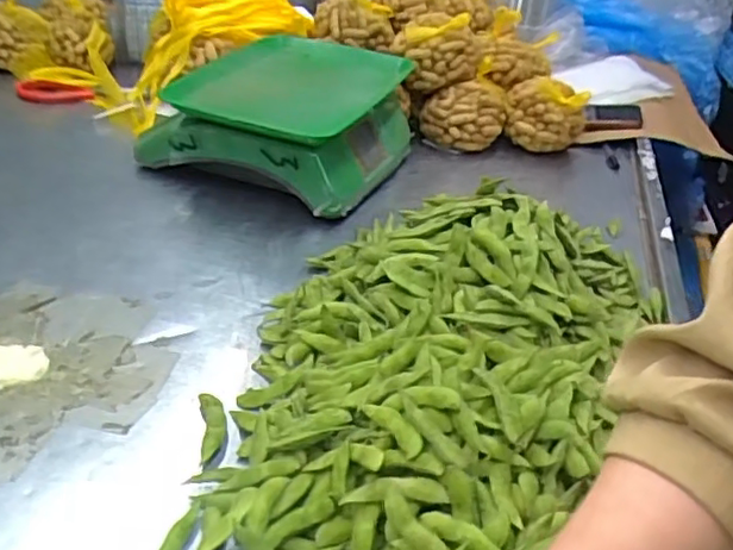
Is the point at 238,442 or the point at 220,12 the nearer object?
the point at 238,442

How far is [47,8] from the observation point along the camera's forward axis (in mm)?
1147

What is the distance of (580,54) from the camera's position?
1.250m

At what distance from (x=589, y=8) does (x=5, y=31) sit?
0.968m

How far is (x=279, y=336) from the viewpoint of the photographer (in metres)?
0.626

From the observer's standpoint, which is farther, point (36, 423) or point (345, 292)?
point (345, 292)

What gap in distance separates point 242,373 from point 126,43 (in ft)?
2.488

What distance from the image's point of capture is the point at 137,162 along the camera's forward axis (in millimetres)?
868

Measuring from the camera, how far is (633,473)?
29.8cm

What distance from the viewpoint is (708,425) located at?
0.959 ft

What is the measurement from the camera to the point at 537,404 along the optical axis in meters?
0.497

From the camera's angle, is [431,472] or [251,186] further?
[251,186]

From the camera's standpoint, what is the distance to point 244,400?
0.567 m

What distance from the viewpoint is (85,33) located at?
1043 mm

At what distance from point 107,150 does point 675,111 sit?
828 mm

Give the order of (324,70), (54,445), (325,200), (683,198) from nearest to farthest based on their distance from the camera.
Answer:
(54,445) → (325,200) → (324,70) → (683,198)

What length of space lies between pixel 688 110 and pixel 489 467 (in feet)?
2.822

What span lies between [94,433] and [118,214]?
0.322 metres

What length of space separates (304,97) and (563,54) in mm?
591

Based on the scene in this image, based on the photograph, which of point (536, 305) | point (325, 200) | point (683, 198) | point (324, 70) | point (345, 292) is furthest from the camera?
point (683, 198)

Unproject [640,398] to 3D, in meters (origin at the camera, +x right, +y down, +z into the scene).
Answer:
(0.120, 0.054, 0.315)

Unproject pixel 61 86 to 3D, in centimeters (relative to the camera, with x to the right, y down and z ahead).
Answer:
(-44.0, -27.2, 103.6)

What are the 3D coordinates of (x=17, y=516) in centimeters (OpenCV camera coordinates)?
(-22.6, 15.6, 46.5)
